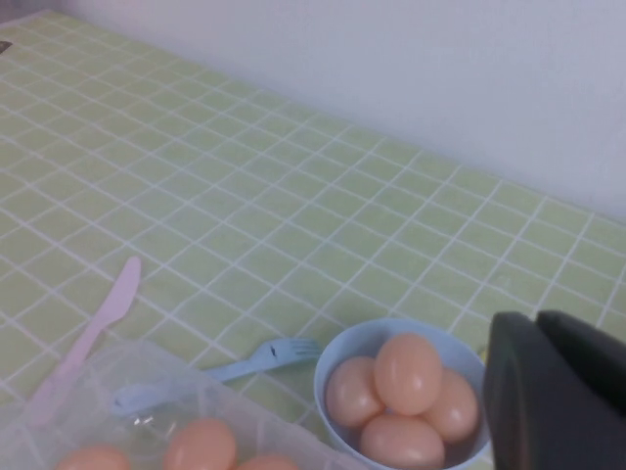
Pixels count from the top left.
Where along the depth axis is the point at (579,445), counting from the camera?

0.073 meters

Depth to the point at (342,27), please.

0.688 meters

Please tell me the depth of the point at (508,120) as seen from the camera.

0.630 meters

Next: the point at (80,392) or the point at (100,266), which is closer to the camera?

the point at (80,392)

Depth of the point at (383,226) from the viewer?

0.596 meters

How far from the camera would you say the point at (466,213) is?

0.615 meters

distance from the point at (80,392) to the point at (579,445)?

0.377 meters

If you measured straight from the point at (100,266) to the point at (342,27) with a ruler, what would you get?

0.385 meters

